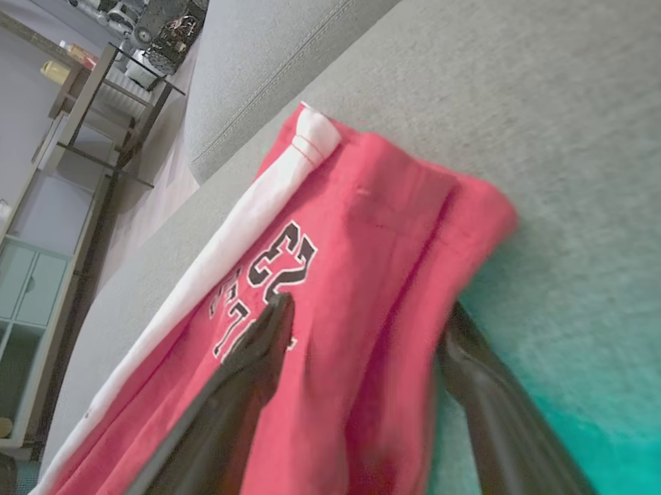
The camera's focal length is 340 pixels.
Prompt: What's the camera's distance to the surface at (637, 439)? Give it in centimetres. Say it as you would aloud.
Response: Six centimetres

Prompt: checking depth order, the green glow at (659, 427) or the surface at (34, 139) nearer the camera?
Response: The green glow at (659, 427)

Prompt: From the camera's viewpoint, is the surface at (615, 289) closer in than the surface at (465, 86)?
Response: Yes

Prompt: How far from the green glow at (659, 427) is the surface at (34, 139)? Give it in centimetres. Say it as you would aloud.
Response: Three hundred thirty-one centimetres

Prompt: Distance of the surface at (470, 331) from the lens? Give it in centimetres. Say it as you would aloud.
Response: Eight centimetres

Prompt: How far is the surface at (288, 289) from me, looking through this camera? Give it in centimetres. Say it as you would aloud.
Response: Thirteen centimetres

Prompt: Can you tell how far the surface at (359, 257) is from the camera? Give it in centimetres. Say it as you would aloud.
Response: Nine centimetres

